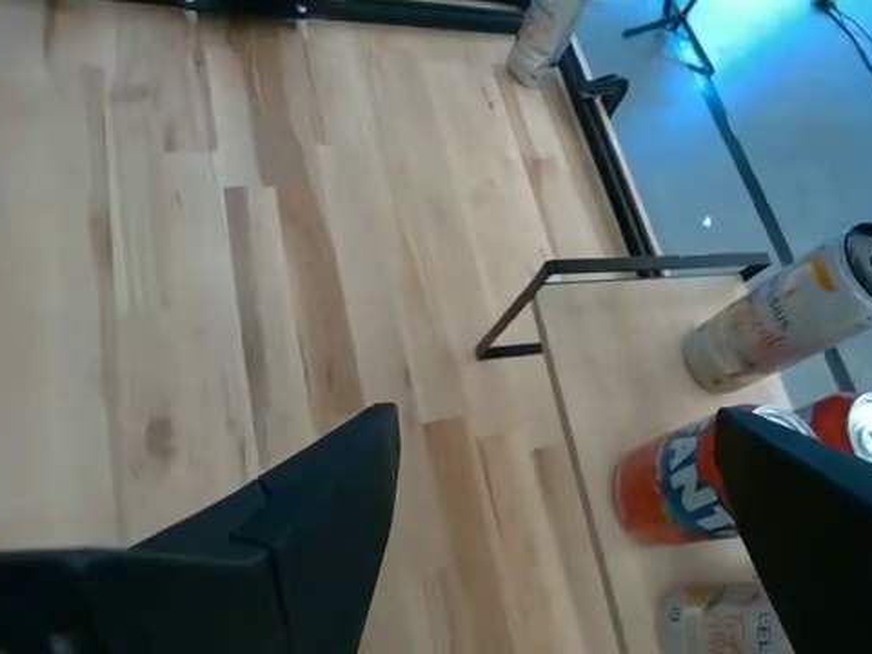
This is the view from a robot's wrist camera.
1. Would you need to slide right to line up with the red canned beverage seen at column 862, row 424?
Yes
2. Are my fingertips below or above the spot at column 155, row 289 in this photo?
Below
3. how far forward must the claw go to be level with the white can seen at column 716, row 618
0.140 m
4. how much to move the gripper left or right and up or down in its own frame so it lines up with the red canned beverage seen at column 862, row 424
Right: 0.177 m and down: 0.105 m
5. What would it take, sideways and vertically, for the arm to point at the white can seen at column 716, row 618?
Right: 0.095 m and down: 0.197 m
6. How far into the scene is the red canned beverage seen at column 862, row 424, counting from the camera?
0.317 m
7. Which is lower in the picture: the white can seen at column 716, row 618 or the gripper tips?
The white can seen at column 716, row 618
